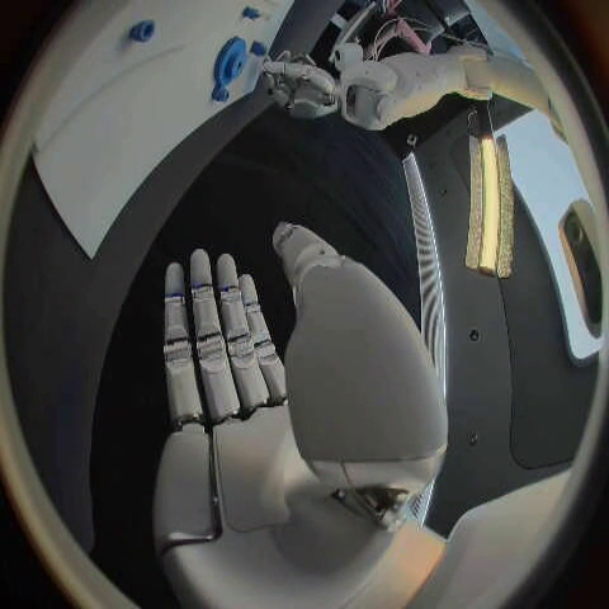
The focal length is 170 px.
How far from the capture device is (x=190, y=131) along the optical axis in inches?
6.63

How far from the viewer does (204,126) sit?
0.196m

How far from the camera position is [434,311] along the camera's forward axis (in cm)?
128.3
